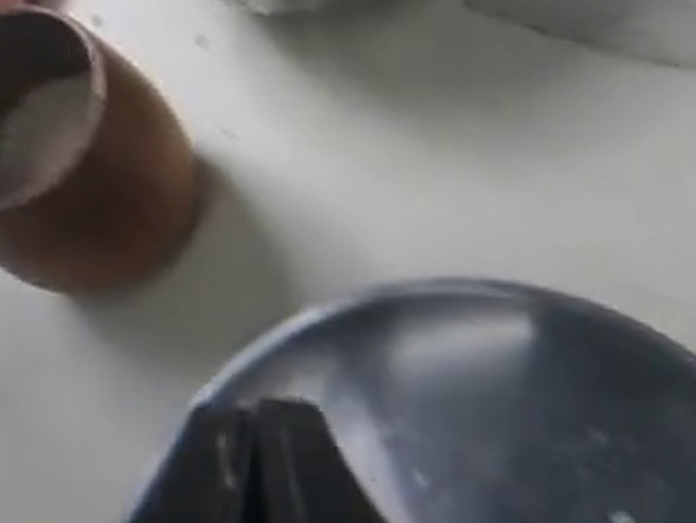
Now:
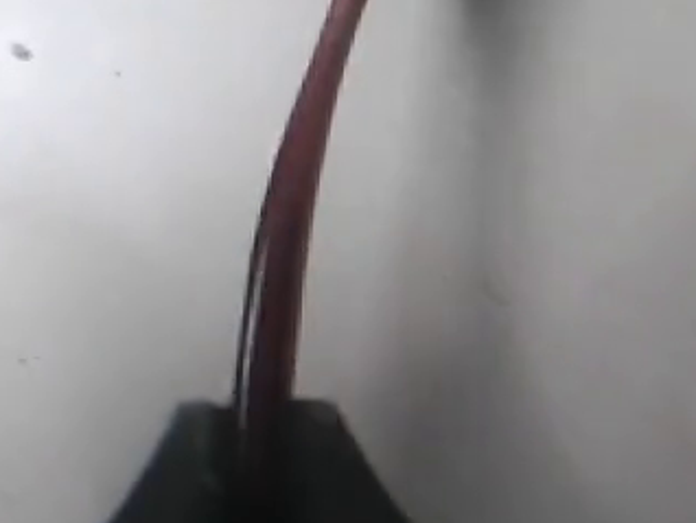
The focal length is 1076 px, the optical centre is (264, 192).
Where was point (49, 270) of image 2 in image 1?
out of view
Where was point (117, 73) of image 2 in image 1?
out of view
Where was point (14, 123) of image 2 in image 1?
out of view
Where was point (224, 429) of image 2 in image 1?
on the gripper
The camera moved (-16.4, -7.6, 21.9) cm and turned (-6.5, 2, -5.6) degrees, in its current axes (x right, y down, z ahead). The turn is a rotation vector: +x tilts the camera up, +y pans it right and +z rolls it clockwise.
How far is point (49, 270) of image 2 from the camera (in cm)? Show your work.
Same point in image 1: out of view, so can't triangulate
Depth by eye ~ 19.8 cm
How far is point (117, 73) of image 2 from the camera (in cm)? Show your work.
Same point in image 1: out of view, so can't triangulate
Depth by eye ~ 20.9 cm
